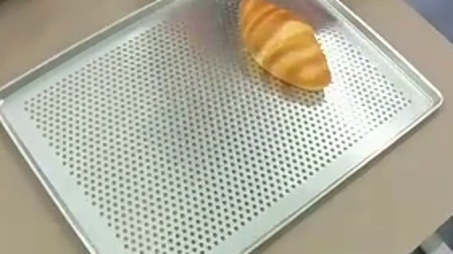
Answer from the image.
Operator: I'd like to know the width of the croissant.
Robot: 7cm
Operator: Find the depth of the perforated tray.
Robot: 58cm
